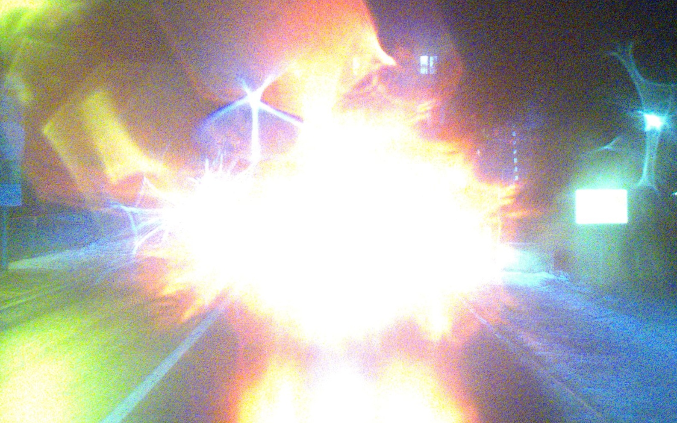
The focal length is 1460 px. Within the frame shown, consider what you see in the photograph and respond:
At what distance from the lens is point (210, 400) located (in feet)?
36.1

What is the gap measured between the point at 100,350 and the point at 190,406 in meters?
3.57

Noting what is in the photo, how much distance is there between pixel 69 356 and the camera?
14.2 meters

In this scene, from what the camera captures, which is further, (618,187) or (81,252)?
(81,252)

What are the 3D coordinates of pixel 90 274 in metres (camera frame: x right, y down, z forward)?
(-4.55, 1.15, 26.88)

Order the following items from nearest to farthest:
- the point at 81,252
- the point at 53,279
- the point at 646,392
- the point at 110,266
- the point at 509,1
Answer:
the point at 646,392
the point at 53,279
the point at 110,266
the point at 81,252
the point at 509,1

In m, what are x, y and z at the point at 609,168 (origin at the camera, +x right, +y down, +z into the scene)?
(4.81, -0.77, 25.97)

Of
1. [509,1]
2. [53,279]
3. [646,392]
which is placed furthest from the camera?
[509,1]

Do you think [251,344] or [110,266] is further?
[110,266]

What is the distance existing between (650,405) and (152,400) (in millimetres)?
3702

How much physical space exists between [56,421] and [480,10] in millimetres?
41169

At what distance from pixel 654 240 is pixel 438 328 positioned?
1155 centimetres

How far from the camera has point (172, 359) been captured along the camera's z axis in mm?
13678

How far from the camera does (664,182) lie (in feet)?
84.9

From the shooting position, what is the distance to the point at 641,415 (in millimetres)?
10105

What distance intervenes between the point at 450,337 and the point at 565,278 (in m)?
11.4

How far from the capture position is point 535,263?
2768 cm

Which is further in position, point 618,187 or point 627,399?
point 618,187

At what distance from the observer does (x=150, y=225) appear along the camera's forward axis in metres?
45.6

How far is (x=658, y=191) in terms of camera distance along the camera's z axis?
84.6 feet

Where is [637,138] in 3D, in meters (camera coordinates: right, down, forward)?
(5.30, -1.28, 25.93)

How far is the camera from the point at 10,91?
2869cm

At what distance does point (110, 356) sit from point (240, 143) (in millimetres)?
62831
